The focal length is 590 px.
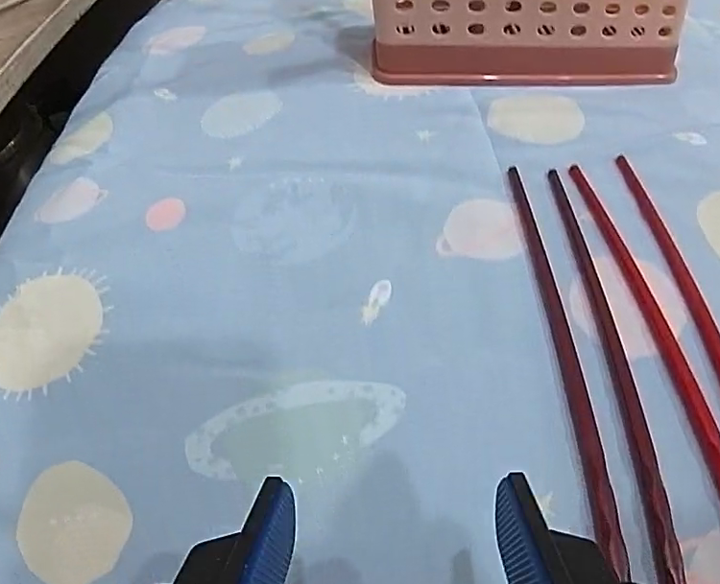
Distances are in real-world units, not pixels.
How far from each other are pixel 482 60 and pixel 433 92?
3.3 centimetres

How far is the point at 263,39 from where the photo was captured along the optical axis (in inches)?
14.66

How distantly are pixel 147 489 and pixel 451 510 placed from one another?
0.10 metres

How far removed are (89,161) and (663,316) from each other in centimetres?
30.0

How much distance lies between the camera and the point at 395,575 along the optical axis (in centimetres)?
15.8

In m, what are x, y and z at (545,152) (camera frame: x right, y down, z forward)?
(0.088, -0.068, 0.268)

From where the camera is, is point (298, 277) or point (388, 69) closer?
point (298, 277)

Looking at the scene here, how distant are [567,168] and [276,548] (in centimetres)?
22.1

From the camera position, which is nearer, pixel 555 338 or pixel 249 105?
pixel 555 338

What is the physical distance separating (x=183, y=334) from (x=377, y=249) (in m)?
0.08

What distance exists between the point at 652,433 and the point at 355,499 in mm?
100

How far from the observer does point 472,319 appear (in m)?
0.21

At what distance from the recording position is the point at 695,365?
0.19 m

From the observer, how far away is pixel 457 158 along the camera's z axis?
270 millimetres

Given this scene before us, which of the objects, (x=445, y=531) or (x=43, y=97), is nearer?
(x=445, y=531)

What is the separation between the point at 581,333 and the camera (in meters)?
0.20

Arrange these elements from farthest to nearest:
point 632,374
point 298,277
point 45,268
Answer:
point 45,268 → point 298,277 → point 632,374

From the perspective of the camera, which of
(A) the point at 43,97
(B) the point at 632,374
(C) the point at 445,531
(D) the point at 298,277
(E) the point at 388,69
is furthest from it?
(A) the point at 43,97

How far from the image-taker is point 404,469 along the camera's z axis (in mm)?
179

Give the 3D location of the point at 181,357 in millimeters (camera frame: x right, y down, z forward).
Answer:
(-67, 24, 215)

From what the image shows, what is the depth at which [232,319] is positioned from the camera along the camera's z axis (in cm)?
22.3

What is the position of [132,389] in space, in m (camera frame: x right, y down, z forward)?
(-0.086, 0.035, 0.208)

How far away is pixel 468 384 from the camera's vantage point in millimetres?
196
